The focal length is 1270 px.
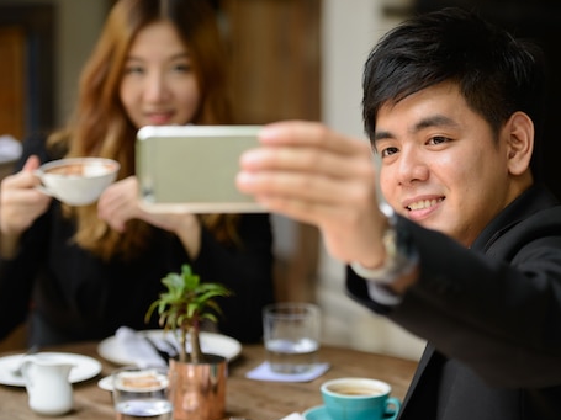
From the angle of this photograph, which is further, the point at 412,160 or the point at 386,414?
the point at 386,414

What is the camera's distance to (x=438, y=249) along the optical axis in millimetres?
1285

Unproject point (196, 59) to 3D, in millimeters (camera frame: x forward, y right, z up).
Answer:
(2935, -194, 348)

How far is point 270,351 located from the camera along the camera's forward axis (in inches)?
96.4

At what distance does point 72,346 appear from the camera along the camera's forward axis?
2604 millimetres

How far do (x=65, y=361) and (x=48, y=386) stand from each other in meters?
0.15

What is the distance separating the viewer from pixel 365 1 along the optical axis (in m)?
4.70

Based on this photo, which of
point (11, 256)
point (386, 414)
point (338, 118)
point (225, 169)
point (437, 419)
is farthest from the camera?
point (338, 118)

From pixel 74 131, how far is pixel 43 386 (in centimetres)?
99

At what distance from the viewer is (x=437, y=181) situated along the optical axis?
175cm

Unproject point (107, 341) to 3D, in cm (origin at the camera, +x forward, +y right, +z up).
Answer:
(258, -35, -27)

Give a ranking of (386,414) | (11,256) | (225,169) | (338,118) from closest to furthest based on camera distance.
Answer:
(225,169) → (386,414) → (11,256) → (338,118)

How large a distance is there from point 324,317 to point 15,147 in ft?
4.60

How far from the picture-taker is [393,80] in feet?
5.89

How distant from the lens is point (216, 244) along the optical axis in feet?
9.31

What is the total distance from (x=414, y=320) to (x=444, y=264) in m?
0.07

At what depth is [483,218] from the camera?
1783mm

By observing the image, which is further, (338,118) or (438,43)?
(338,118)

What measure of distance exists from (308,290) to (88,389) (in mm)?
2919

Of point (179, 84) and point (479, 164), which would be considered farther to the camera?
point (179, 84)

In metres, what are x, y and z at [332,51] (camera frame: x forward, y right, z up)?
(4.93, 0.20, 0.62)

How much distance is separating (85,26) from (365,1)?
5.25 ft

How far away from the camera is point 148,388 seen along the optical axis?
2070 millimetres
